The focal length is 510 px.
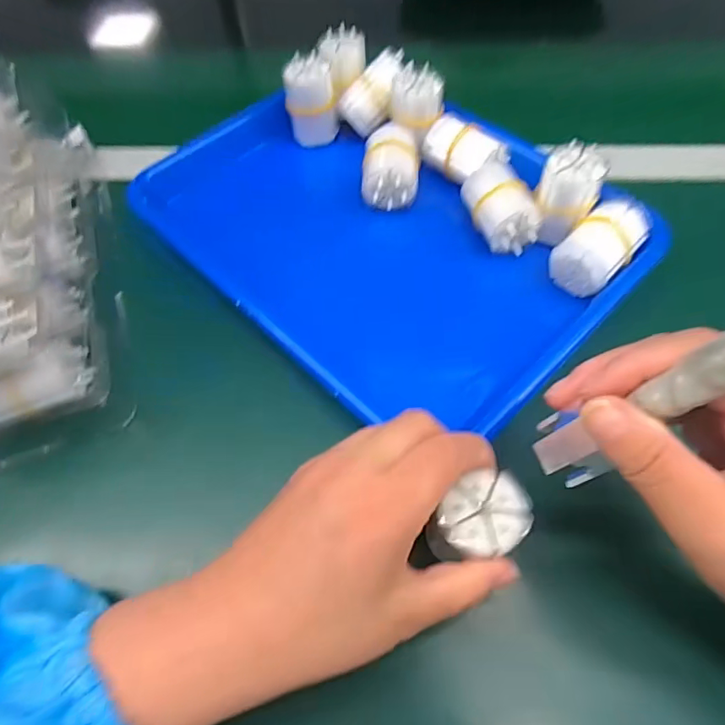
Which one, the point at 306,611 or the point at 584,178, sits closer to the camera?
the point at 306,611

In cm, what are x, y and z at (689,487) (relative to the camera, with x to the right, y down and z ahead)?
(10.8, 4.1, 16.8)

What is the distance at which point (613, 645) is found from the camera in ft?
0.887

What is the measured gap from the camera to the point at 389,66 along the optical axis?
40.3cm

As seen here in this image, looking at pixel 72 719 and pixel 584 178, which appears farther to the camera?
pixel 584 178

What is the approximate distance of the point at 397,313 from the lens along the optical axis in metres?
0.363

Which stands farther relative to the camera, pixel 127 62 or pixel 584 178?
pixel 127 62

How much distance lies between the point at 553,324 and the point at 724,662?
19.9 cm

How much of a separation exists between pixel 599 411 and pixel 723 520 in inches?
1.93

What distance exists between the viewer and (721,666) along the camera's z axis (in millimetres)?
244

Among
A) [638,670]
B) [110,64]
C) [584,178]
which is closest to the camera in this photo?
[638,670]

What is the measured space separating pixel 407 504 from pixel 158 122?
2.324 meters

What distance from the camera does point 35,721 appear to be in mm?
165

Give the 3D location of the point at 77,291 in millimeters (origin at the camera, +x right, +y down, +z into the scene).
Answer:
(-190, -47, 338)

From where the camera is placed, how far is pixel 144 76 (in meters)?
1.958

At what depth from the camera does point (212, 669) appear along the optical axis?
0.183 m

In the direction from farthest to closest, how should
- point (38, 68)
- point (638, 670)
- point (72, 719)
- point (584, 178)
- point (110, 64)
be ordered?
point (110, 64)
point (38, 68)
point (584, 178)
point (638, 670)
point (72, 719)

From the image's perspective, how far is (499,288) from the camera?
0.361 meters

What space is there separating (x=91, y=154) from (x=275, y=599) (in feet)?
1.353

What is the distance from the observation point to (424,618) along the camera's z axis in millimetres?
202

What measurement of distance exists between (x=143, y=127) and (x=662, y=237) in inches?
86.99

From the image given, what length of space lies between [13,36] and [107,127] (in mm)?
426

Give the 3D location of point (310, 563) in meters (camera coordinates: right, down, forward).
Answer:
(-0.019, 0.074, 0.188)
